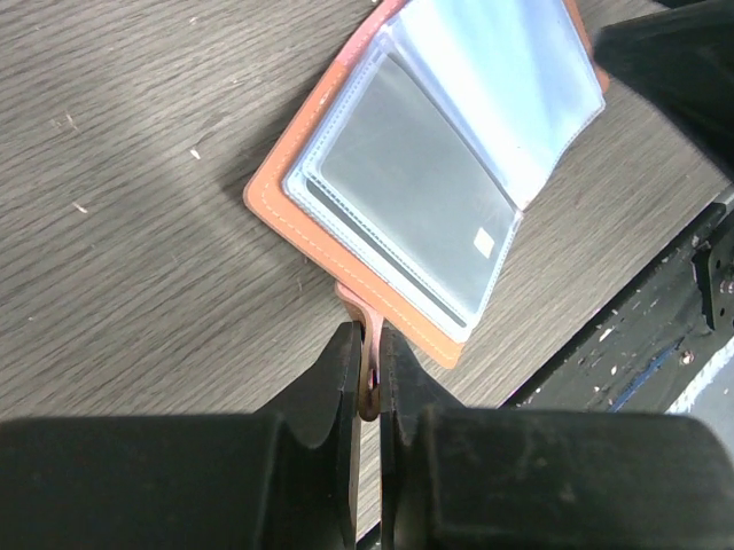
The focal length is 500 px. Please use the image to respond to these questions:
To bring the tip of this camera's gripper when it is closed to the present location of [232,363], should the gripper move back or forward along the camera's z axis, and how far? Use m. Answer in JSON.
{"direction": "forward", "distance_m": 0.019}

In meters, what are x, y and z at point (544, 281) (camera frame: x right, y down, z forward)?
(0.088, 0.003, 0.244)

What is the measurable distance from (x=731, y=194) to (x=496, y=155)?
0.775ft

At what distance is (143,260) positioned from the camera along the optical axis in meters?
0.148

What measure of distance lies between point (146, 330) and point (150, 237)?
29mm

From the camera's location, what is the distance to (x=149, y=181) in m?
0.144

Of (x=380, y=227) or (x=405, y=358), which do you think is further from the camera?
(x=380, y=227)

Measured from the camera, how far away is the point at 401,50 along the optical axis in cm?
16.6

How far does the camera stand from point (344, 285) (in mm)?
160

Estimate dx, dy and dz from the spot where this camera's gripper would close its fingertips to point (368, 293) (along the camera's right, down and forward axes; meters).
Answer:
(0.001, -0.013, 0.014)

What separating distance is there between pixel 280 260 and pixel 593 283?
0.180 m

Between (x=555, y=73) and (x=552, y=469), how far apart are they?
0.208m

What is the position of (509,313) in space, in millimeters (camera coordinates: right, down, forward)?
(68, 18, 236)

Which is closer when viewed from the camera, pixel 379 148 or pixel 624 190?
pixel 379 148

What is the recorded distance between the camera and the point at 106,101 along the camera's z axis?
0.134m

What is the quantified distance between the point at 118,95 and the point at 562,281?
210 millimetres

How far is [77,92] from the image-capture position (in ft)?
0.427

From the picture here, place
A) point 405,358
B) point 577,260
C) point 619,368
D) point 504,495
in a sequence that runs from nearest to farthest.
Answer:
point 504,495
point 405,358
point 577,260
point 619,368

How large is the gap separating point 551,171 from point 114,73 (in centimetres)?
16.7

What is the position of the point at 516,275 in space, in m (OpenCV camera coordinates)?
(0.071, 0.000, 0.232)

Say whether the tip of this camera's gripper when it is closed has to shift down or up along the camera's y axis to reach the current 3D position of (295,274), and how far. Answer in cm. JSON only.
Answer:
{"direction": "up", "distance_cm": 1.9}

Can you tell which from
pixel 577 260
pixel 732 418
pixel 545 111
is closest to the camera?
pixel 545 111

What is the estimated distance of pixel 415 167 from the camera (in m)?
0.168

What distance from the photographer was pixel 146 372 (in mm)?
155

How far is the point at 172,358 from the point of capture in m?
0.158

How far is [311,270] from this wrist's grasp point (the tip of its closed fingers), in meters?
0.039

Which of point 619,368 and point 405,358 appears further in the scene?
point 619,368
